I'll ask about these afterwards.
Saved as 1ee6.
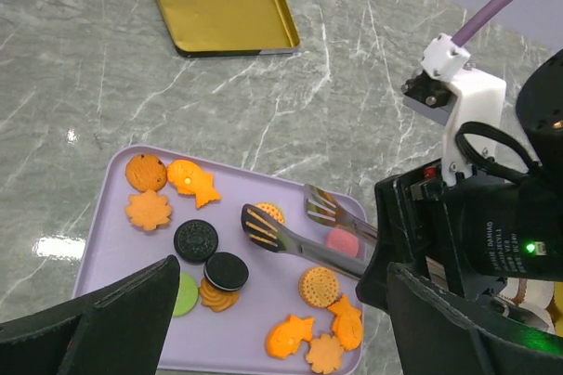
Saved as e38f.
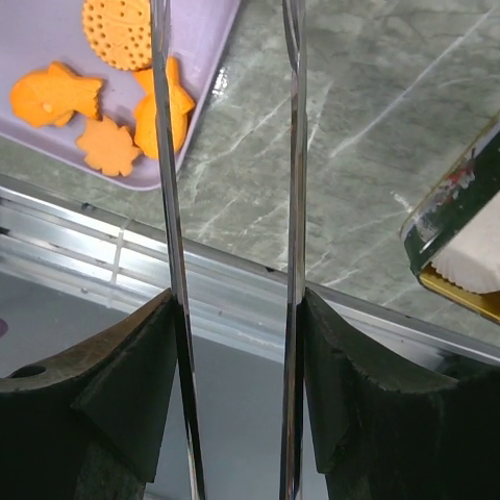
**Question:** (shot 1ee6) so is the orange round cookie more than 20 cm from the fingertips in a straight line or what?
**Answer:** yes

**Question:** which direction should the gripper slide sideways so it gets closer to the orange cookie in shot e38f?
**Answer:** left

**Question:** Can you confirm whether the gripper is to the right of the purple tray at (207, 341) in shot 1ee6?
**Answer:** yes

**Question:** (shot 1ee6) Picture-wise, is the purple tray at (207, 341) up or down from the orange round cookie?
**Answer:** down

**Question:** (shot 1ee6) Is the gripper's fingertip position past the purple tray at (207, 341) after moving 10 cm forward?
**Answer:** yes

